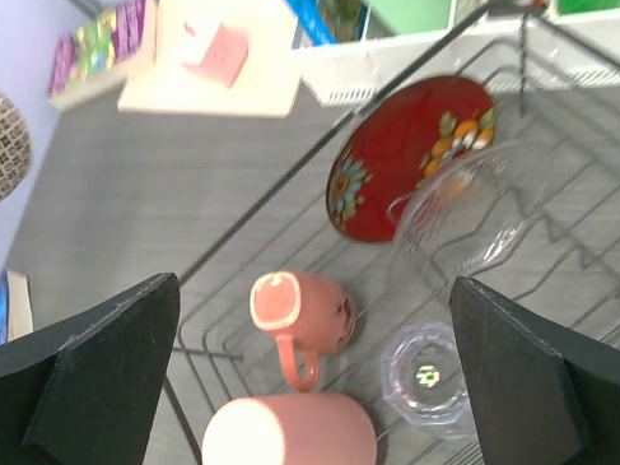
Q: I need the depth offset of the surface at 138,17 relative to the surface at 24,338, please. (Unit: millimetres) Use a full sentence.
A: Relative to the surface at 24,338, the surface at 138,17 is further back by 647 mm.
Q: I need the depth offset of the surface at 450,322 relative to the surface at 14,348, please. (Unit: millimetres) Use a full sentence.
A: Relative to the surface at 14,348, the surface at 450,322 is further back by 330 mm.
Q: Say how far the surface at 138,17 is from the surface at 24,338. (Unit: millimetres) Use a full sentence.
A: Taking depth into account, the surface at 138,17 and the surface at 24,338 are 759 mm apart.
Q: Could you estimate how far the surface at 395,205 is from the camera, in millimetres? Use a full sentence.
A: The estimated depth of the surface at 395,205 from the camera is 426 mm.
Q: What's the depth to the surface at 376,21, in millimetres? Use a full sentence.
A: Judging by eye, the surface at 376,21 is 463 mm from the camera.
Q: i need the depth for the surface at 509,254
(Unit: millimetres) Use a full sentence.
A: The camera sees the surface at 509,254 at a depth of 417 mm.
